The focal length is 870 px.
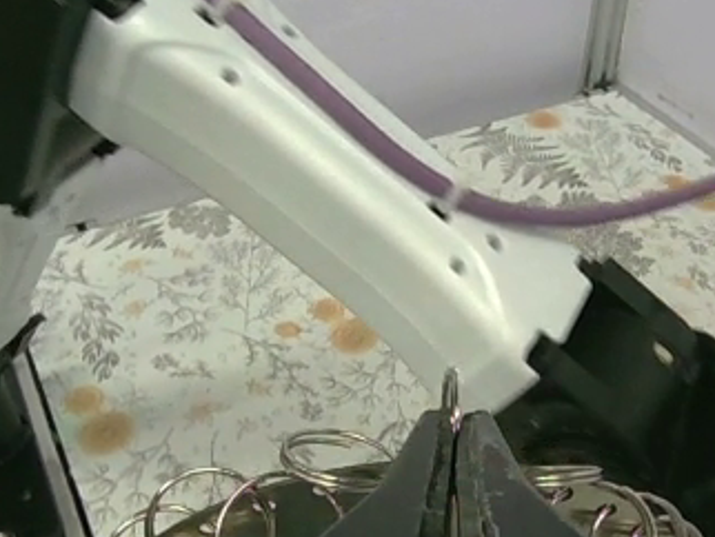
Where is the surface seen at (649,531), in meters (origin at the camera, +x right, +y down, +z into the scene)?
(0.096, 0.086, 0.272)

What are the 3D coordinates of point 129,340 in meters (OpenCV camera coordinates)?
(-0.180, 0.059, 0.720)

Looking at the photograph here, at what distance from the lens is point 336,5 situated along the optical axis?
0.899 meters

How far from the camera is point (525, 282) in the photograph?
285 mm

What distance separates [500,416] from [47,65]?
18.0cm

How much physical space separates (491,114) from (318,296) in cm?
43.1

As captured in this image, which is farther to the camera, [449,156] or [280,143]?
[449,156]

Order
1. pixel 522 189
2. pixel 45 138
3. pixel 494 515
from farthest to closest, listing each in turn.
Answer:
pixel 522 189 → pixel 45 138 → pixel 494 515

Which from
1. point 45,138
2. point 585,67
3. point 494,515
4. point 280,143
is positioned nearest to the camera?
point 494,515

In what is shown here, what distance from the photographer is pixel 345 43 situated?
92.8 cm

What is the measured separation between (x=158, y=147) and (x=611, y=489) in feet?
0.608

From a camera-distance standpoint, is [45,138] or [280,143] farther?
[45,138]

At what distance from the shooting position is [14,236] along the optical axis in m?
0.406

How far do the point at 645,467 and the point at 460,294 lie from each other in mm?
82

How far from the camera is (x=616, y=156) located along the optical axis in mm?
922

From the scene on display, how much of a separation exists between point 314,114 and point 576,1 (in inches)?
32.94

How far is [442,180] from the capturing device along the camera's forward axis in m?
0.287

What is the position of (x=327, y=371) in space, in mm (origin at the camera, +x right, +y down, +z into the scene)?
(-22, 81, 684)

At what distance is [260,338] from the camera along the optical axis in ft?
2.352

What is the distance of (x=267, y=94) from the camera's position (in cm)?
27.7

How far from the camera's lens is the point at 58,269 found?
31.18 inches

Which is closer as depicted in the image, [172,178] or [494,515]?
[494,515]

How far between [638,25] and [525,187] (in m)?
0.300
